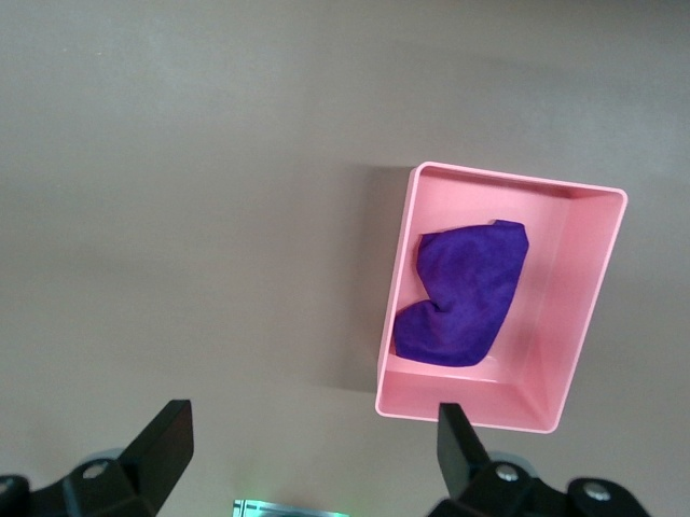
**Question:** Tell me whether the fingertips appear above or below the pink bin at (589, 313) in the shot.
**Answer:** Below.

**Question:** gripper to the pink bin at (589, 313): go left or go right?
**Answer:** Right.

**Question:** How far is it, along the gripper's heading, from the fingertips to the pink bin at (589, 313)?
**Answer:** 0.327 m.

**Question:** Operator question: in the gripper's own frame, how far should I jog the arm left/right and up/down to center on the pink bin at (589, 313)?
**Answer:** Right 0.303 m / down 0.043 m.

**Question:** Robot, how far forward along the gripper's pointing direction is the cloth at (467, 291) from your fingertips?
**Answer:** 0.388 m.

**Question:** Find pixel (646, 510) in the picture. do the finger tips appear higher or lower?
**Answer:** Higher.

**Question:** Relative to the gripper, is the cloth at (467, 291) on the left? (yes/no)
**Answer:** No.

